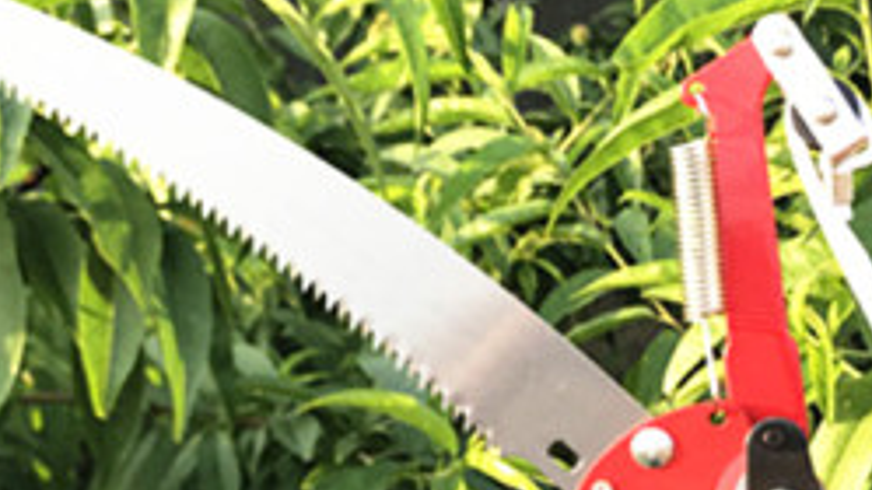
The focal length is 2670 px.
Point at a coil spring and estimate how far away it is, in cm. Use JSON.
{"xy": [698, 229], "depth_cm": 90.5}
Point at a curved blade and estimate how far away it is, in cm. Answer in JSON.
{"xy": [250, 194], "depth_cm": 94.9}
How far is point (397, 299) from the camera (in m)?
0.935
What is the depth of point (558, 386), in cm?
94.0
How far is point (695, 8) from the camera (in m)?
1.044
